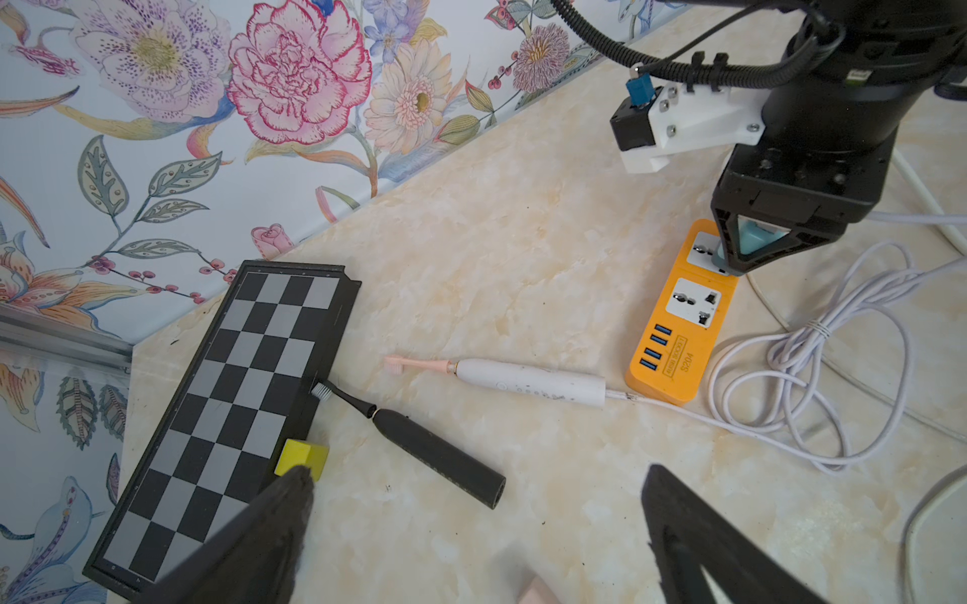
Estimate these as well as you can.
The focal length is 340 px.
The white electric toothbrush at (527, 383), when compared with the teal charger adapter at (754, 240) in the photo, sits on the left.
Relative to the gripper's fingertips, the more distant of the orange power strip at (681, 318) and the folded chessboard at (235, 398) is the folded chessboard.
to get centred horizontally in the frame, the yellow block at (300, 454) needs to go right.
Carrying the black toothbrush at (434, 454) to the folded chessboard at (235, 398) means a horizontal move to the left in the frame.
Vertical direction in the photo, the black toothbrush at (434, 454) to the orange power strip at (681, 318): up.
